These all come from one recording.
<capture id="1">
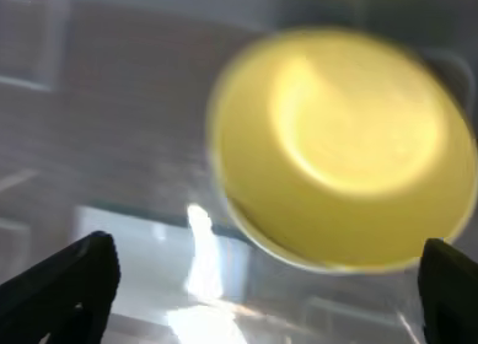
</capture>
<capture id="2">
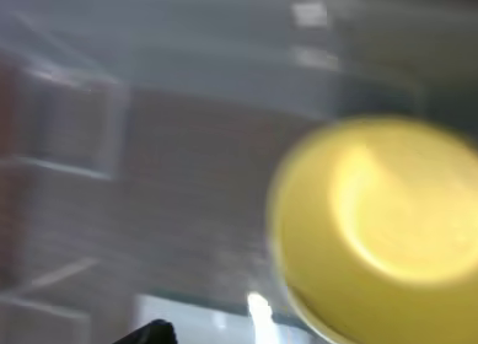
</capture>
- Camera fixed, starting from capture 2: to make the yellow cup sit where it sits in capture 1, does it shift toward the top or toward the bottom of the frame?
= toward the top
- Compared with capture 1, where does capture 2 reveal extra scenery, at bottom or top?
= top
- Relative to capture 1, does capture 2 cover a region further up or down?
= up
